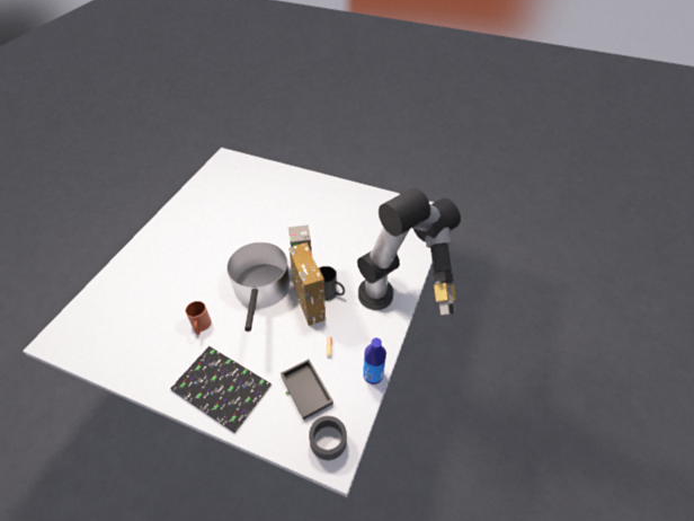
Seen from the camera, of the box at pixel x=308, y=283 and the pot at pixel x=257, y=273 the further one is the pot.
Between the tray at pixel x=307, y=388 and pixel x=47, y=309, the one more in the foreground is the tray at pixel x=307, y=388.
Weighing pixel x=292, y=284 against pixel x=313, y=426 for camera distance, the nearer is pixel x=313, y=426.
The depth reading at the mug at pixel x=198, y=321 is 1.40 m.
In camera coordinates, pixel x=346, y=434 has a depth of 1.18 m.
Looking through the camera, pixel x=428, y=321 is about 2.37 m away.
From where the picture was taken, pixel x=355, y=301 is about 1.52 m away.
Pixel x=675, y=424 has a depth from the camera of 2.03 m.
